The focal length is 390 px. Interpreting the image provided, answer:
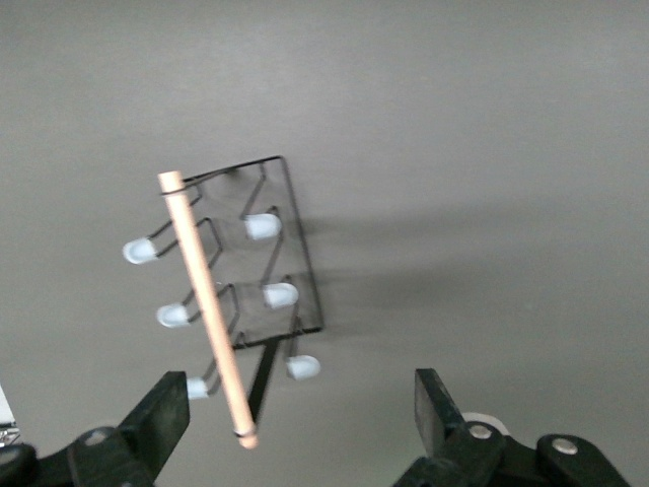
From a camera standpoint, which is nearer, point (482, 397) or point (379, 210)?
point (379, 210)

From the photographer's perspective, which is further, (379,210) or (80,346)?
(80,346)

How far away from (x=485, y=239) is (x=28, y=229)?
552 mm

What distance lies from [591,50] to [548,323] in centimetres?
32.1

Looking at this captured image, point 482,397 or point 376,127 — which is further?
point 482,397

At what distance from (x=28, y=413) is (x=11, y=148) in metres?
0.356

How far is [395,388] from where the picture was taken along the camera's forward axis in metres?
0.527

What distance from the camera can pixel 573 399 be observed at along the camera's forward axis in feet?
1.748

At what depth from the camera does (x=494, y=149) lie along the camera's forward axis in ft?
1.465

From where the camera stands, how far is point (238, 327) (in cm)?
50.3

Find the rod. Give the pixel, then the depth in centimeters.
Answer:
(208, 305), 26.6 centimeters

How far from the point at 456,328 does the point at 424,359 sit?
6.0 centimetres

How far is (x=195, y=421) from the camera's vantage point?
0.538 meters

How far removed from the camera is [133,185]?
45.8 centimetres

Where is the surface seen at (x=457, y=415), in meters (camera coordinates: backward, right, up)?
(-0.117, 0.039, -0.050)

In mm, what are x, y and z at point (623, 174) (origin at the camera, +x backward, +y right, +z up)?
(-454, 344, 86)

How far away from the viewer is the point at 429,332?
0.506 meters

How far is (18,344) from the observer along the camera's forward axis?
51.0 cm
